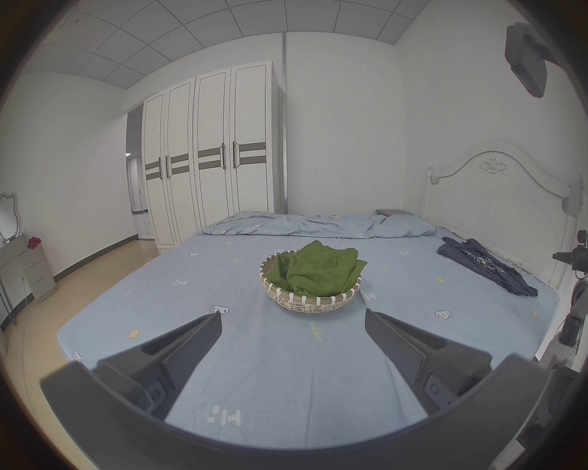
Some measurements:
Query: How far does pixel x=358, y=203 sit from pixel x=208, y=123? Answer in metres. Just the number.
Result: 1.88
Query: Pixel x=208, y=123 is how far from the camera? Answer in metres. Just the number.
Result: 1.21
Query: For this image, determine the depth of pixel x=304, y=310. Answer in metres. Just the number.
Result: 0.33
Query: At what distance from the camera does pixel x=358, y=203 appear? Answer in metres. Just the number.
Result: 1.89
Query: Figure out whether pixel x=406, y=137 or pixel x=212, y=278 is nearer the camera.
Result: pixel x=212, y=278
